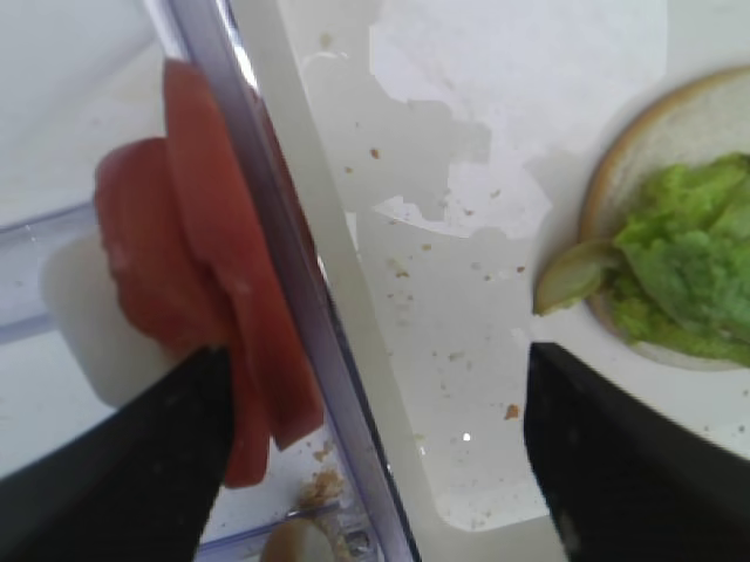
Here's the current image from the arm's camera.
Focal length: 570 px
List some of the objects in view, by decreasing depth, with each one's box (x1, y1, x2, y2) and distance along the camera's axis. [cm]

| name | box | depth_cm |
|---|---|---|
| green lettuce leaf | [608, 272, 750, 366] | 16.8 |
| round bread slice | [580, 67, 750, 371] | 15.7 |
| red tomato slice | [225, 343, 271, 488] | 14.2 |
| green lettuce leaf | [614, 155, 750, 342] | 14.1 |
| red tomato slice | [95, 138, 234, 356] | 11.5 |
| red tomato slice | [164, 61, 323, 448] | 10.4 |

